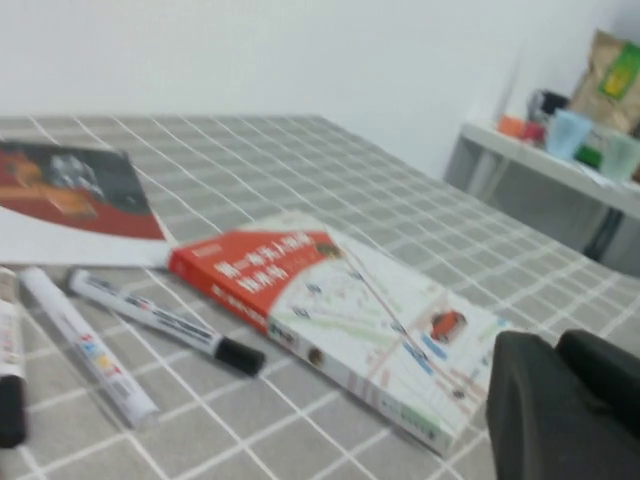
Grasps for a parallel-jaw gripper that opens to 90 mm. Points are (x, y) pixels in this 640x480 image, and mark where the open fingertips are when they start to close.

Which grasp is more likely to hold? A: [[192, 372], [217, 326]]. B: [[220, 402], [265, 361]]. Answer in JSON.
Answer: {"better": "A", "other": "off_balance"}

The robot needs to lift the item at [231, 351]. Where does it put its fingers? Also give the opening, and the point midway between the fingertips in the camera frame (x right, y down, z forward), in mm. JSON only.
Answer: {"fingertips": [[124, 340], [180, 308]], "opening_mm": 52, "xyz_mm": [-106, 49, 401]}

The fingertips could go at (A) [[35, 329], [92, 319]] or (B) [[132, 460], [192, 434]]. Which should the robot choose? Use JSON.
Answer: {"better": "A", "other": "misses"}

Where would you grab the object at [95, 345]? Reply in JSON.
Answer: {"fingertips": [[51, 353], [108, 336]]}

